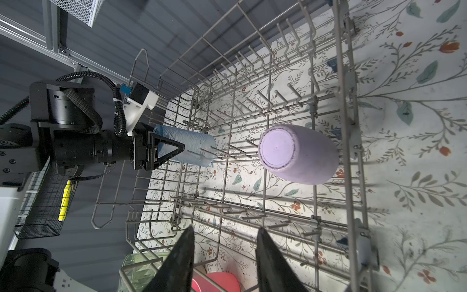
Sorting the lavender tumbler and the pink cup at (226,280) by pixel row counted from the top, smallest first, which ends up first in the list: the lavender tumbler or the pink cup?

the lavender tumbler

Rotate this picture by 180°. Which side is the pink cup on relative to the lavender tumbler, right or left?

right

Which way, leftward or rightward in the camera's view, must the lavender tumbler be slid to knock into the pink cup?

leftward

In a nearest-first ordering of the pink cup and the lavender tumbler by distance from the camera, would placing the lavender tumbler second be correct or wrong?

wrong

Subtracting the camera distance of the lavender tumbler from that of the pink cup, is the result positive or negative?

positive

